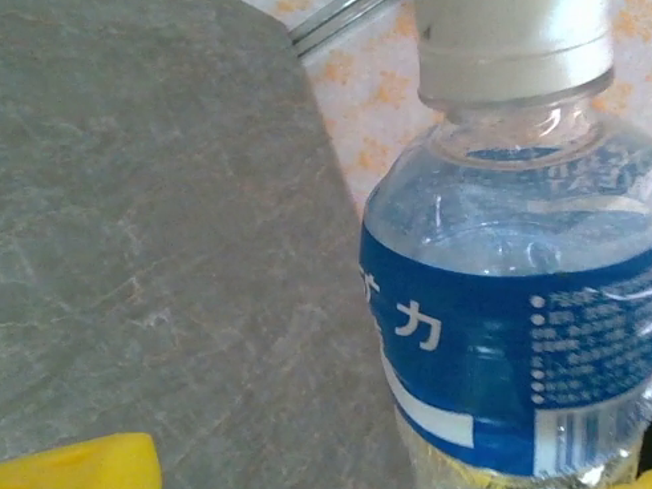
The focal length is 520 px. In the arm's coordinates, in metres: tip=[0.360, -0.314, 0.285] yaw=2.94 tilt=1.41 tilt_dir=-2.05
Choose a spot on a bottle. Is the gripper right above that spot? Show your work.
Bottle: at (518, 304)
Where the gripper would land: (411, 445)
Error right in the picture ≈ -0.019 m, ignoring height (the point only appears right of the landing spot because of the viewpoint)
Error up in the picture ≈ 0.006 m
Picture right, in the arm's axes = (cos(yaw), sin(yaw)) = (cos(2.94), sin(2.94)) = (-0.980, 0.200)
Picture up, in the arm's axes = (-sin(yaw), cos(yaw)) = (-0.200, -0.980)
Move = error right × picture right + error up × picture up = -0.019 × (-0.980, 0.200) + 0.006 × (-0.200, -0.980) = (0.017, -0.010) m
New position = tip + move = (0.360, -0.314) + (0.017, -0.010) = (0.377, -0.324) m
Distance to move = √(0.017² + (-0.010)²) = 0.01972 m
Lined up (within 0.02 m)? 0.01972 < 0.02, so yes
